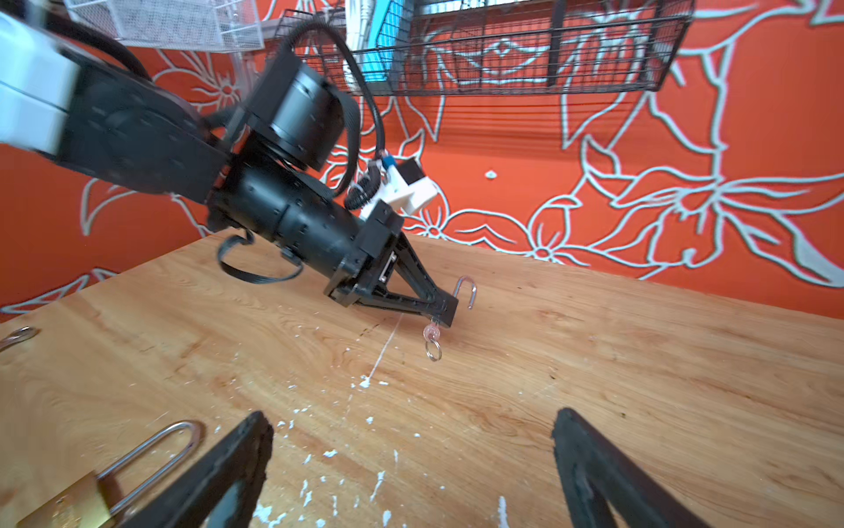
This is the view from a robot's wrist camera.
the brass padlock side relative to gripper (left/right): left
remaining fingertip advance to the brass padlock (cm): 6.4
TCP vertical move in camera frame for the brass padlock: down
